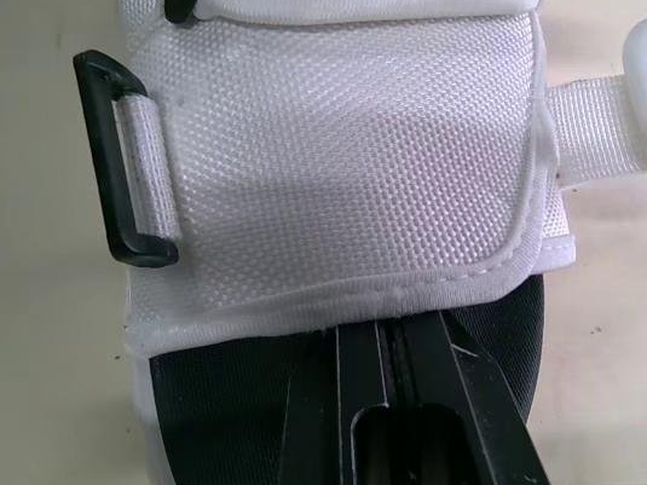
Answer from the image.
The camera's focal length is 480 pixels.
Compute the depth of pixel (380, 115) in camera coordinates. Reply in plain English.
The distance from the camera to pixel (380, 115) is 8.5 centimeters.

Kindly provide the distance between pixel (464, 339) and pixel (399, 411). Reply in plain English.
The distance of pixel (464, 339) from pixel (399, 411) is about 1.6 centimeters.

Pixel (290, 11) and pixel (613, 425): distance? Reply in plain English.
Measured in 3D, the distance from pixel (290, 11) to pixel (613, 425) is 13.4 centimeters.

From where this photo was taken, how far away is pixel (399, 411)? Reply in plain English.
The picture puts pixel (399, 411) at a depth of 6.2 centimeters.

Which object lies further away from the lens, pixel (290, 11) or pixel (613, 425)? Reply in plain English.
When pixel (290, 11) and pixel (613, 425) are compared by camera distance, the farther is pixel (613, 425).

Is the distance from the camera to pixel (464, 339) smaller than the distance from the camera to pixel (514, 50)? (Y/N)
Y

